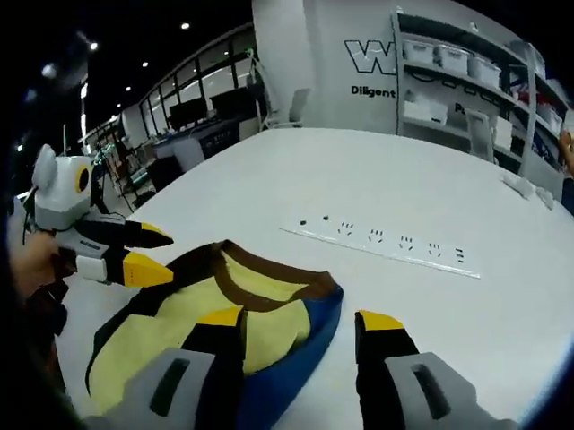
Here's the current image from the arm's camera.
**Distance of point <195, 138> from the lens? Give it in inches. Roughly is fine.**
61

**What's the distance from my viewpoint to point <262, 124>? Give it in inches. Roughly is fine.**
81

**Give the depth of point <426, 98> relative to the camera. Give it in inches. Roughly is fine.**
47

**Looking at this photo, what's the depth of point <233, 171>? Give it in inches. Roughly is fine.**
18

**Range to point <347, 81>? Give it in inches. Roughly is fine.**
68

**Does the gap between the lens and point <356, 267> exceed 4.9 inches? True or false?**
true

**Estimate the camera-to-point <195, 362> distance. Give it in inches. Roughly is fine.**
2

